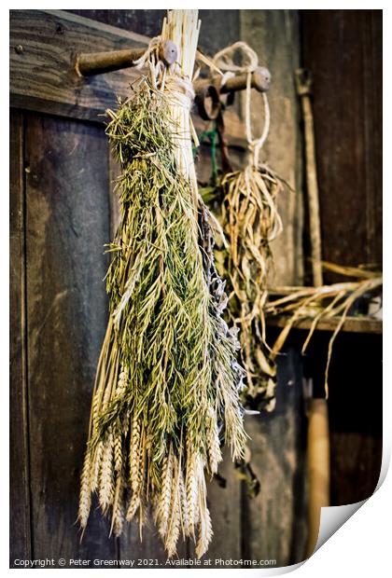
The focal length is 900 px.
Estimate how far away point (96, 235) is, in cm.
110.5
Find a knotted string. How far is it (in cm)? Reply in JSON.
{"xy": [248, 70], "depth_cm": 110.4}
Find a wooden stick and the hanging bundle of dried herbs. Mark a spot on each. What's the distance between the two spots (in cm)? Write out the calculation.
Wooden stick: pixel (311, 175), depth ≈ 137.4 cm
Hanging bundle of dried herbs: pixel (161, 320), depth ≈ 95.7 cm
Gap in the image plane ≈ 29.7 cm
Depth gap = 137.4 - 95.7 = 41.7 cm
Distance = √(gap in the image plane² + depth gap²) = √(29.7² + 41.7²) = 51.2 cm
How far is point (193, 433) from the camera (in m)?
0.963
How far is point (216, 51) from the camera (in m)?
1.255
